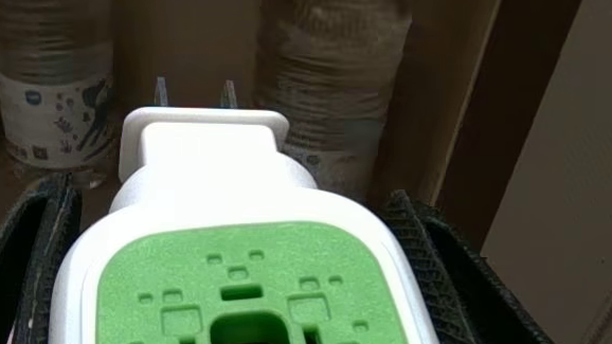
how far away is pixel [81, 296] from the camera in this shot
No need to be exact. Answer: about 8 cm
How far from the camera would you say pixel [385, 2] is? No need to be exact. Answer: about 30 cm
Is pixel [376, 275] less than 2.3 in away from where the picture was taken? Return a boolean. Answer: false
